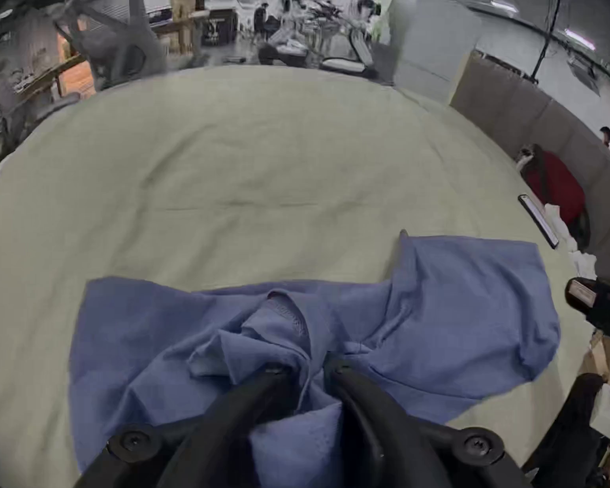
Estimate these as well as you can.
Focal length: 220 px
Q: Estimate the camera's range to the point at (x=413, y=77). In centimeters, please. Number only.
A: 217.3
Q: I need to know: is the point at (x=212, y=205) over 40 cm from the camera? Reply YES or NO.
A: NO
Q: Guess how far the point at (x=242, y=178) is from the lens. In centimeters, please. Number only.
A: 22.0
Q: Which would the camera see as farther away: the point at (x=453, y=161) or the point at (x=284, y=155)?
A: point at (x=453, y=161)
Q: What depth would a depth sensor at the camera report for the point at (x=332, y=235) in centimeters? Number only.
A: 19.2
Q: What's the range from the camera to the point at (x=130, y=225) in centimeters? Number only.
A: 16.3
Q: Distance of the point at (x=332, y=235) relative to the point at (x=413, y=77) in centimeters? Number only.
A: 322.1
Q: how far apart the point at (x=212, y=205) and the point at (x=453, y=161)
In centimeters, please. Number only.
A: 44.3
